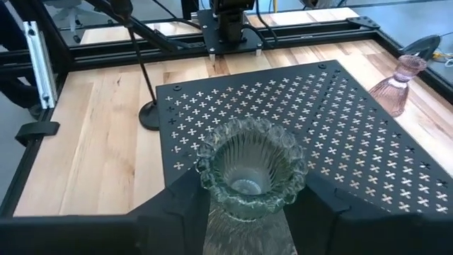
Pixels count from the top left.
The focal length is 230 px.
Do I correct left or right to get aligned with the black perforated tray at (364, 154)? Return JSON.
=> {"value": "right"}
Would the hand remain short of the black perforated tray following a 2 inches forward move along its axis? Return JSON.
=> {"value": true}
